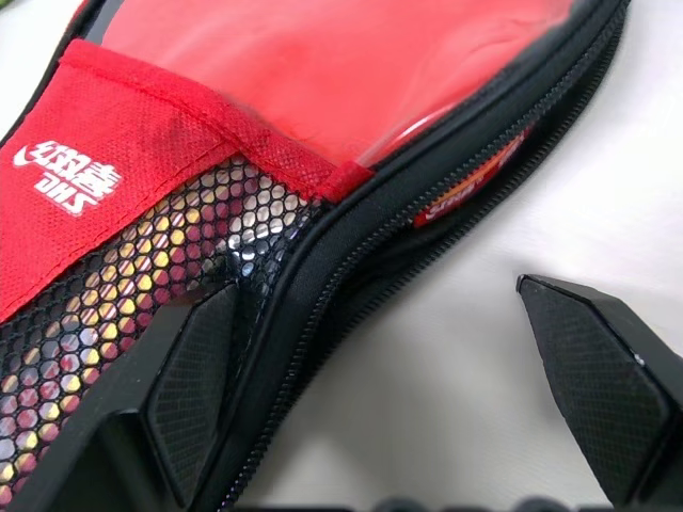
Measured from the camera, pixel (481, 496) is 9.1cm away.
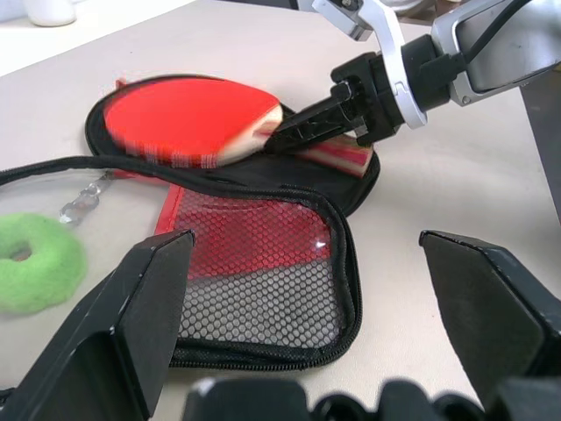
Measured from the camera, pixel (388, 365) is 17.1cm away.
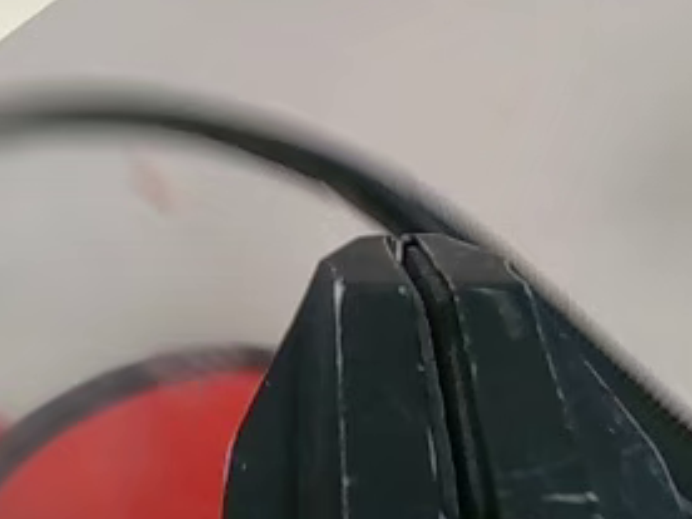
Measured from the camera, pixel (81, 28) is 50.7cm away.
